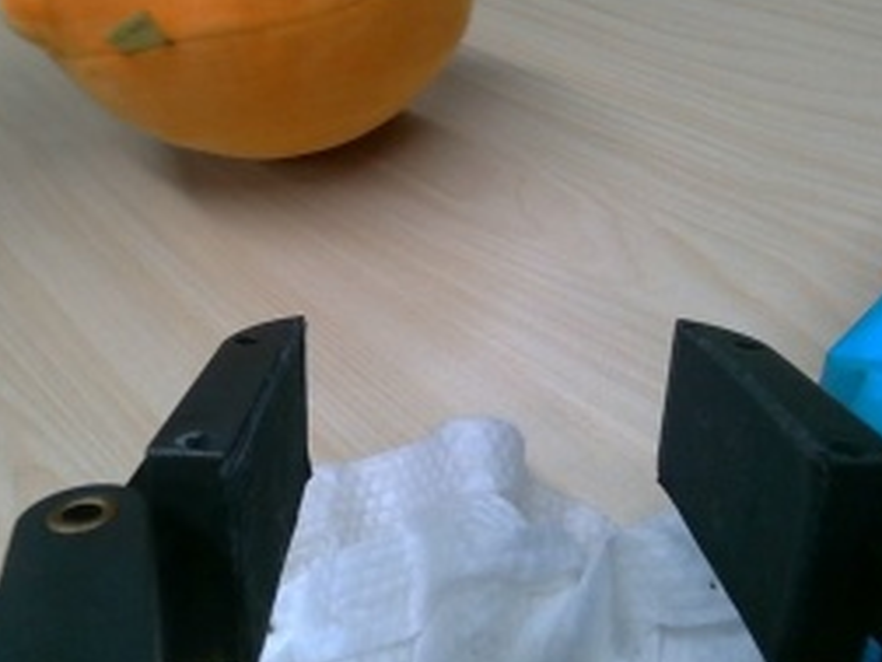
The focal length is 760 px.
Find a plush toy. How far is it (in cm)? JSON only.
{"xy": [257, 19], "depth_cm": 21.6}
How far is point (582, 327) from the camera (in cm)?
21.7
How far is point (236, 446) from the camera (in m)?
0.07
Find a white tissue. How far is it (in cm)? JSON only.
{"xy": [488, 618], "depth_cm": 13.1}
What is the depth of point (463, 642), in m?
0.13
